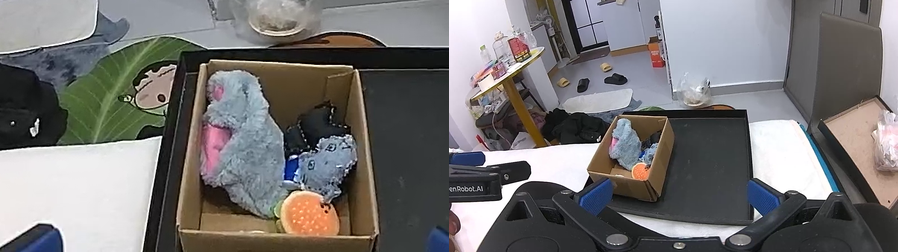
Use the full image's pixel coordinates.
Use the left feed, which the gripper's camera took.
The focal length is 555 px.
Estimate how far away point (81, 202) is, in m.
0.544
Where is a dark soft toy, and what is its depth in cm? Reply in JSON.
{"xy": [318, 125], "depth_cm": 54.7}
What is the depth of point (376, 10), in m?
1.627
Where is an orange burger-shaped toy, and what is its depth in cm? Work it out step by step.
Position in the image: (311, 215)
Edges: (278, 213), (337, 213)
Span in the image = 337 - 278 = 59 px
Actual span ~ 5.2 cm
Depth = focal length * actual span / span in the image = 555 * 5.2 / 59 = 48.9 cm
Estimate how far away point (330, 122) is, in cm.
54.8
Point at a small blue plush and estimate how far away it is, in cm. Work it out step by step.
Position in the image: (330, 162)
Edges: (312, 191), (340, 136)
Span in the image = sqrt((340 - 312)**2 + (191 - 136)**2) = 62 px
Actual span ~ 5.7 cm
Depth = focal length * actual span / span in the image = 555 * 5.7 / 62 = 51.0 cm
